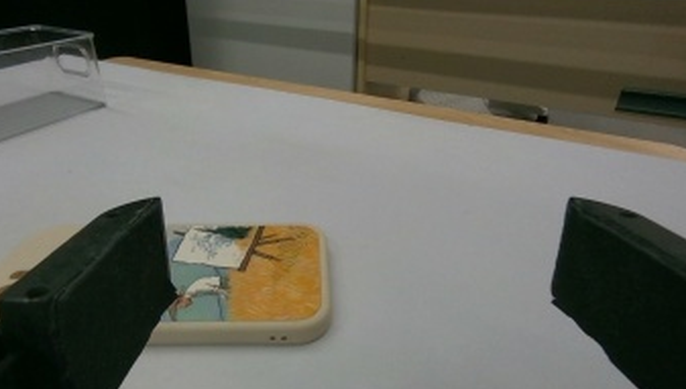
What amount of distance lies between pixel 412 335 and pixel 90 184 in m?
0.25

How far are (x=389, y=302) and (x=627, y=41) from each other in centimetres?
133.2

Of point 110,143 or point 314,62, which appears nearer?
point 110,143

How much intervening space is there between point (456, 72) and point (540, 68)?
0.25 metres

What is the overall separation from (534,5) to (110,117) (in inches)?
48.68

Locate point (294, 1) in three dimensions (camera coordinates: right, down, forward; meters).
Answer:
(-0.174, -0.685, 1.547)

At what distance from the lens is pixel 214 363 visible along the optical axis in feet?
0.61

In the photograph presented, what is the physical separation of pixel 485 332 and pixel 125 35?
150.2 cm

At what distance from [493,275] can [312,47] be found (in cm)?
148.8

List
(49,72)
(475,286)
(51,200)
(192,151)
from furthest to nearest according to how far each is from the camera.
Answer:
(49,72), (192,151), (51,200), (475,286)

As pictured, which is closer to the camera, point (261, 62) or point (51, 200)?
point (51, 200)

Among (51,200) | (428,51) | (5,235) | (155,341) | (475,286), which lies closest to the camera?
(155,341)

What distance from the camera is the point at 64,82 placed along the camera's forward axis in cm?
41.0

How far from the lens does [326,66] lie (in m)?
1.61

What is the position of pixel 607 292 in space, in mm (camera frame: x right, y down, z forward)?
(49, 18, 85)

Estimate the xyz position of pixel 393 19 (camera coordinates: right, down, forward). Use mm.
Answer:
(167, -580, 1465)

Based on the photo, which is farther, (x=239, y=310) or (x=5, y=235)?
(x=5, y=235)

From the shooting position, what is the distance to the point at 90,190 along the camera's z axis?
1.001 ft

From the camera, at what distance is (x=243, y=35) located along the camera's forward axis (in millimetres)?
1699

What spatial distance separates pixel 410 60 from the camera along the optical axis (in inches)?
59.61

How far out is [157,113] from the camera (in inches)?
17.33

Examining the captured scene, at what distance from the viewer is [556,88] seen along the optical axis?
1.36 metres

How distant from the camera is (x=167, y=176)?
1.068 feet
